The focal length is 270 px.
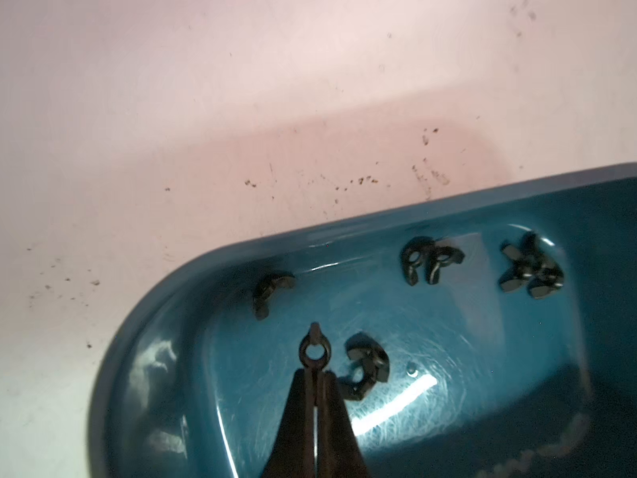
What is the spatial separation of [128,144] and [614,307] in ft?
0.932

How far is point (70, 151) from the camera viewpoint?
133mm

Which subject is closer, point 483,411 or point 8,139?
point 8,139

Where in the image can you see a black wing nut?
(313, 352)

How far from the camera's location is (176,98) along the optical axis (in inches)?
5.58

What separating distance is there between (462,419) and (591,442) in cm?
8.1

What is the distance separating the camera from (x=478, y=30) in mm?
171

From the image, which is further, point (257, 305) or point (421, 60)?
point (421, 60)

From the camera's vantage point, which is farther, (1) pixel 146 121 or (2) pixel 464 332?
(2) pixel 464 332

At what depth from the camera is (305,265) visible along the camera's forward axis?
0.481 ft

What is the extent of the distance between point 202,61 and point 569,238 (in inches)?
9.51

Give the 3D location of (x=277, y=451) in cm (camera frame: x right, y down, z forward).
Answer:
(-0.9, 4.6, 6.2)

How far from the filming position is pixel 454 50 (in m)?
0.168

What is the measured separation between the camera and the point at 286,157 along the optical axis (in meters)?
0.149

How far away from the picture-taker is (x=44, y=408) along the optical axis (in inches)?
5.05

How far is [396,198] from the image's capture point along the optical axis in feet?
0.517

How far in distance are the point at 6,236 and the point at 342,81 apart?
0.189 metres

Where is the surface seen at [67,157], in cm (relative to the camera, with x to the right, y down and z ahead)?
(-12.7, -3.9, 13.3)
